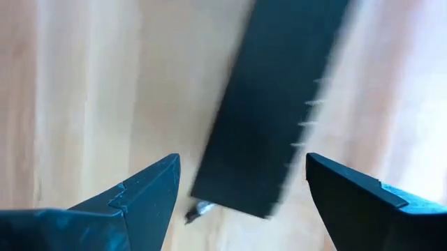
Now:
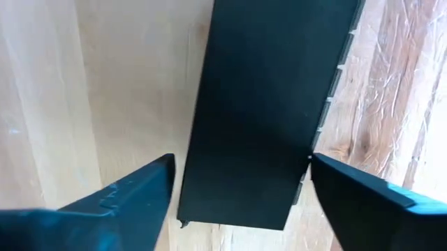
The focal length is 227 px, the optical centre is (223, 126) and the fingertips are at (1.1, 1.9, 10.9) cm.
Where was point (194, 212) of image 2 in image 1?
[207, 193]
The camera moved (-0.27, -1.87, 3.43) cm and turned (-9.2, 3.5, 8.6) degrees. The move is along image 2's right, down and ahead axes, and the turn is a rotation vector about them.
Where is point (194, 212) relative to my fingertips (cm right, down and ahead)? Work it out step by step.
Same point in image 1: (207, 193)
Lens distortion: small
With the camera's turn undone = (207, 193) rotated by (9.2, -3.5, -8.6) degrees = (201, 158)
Disparity in y = 158 − 212 = -54 px
Pixels from centre = 158 − 126 = 32 px
Depth = (focal length × move down − pixels from centre × move ahead) / disparity = (227 × (-1.87) − 32 × 3.43) / (-54) = (-424.49 − 109.76) / (-54) = -534.25 / (-54) = 9.9 cm
Right of the camera = (x − centre x) × depth / focal length = (194 − 223) × 9.9 / 227 = -1.3 cm
Down from the camera = (y − centre y) × depth / focal length = (212 − 126) × 9.9 / 227 = 3.8 cm
From the fingertips = (right, down, depth) − fingertips = (-1.3, 3.8, 9.9) − (1.1, 1.9, 10.9) = (-2.4, 1.9, -1.0) cm
If I closed now, would that point be between the fingertips? maybe
